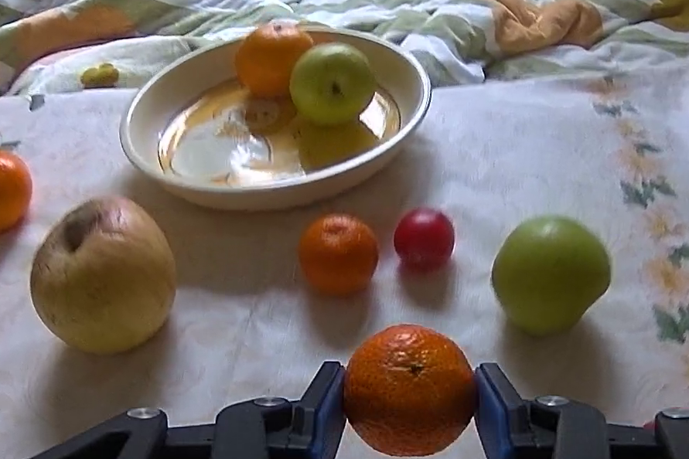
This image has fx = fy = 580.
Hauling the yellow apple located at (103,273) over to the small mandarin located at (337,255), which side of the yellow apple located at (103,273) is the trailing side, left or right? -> left
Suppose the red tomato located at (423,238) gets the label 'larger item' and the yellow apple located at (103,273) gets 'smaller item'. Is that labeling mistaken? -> yes
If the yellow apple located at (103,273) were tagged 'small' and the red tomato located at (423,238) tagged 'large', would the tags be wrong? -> yes
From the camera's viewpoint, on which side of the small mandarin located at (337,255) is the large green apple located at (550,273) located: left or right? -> right
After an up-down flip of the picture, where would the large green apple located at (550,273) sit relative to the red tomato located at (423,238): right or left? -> right
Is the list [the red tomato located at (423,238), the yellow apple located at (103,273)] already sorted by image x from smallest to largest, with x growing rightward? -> no
